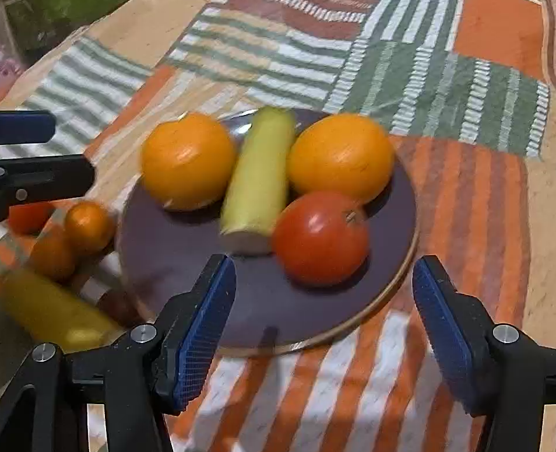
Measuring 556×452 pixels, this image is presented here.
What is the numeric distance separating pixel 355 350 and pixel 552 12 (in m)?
0.510

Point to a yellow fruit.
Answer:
(52,311)

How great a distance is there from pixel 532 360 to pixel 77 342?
19.5cm

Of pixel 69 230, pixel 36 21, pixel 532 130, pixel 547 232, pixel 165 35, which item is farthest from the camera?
pixel 36 21

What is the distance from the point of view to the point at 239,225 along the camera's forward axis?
0.194 meters

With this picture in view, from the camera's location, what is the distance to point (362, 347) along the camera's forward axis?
0.168 m

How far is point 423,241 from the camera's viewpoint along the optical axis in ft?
0.666

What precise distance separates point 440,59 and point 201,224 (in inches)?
11.02

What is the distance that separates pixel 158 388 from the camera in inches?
2.72

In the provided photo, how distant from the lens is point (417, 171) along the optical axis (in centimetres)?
24.0

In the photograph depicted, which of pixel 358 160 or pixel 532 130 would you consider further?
pixel 532 130

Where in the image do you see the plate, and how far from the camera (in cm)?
(391, 255), 18.8 cm

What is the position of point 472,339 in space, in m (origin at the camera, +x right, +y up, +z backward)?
(0.044, -0.028, -0.072)

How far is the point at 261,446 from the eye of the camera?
147 mm

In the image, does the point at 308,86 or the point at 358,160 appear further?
the point at 308,86

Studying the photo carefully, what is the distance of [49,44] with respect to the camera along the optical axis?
113.0 centimetres

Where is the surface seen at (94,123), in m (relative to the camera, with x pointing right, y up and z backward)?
(-0.196, 0.099, -0.333)

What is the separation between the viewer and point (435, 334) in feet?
0.297

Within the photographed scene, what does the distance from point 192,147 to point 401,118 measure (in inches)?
7.98
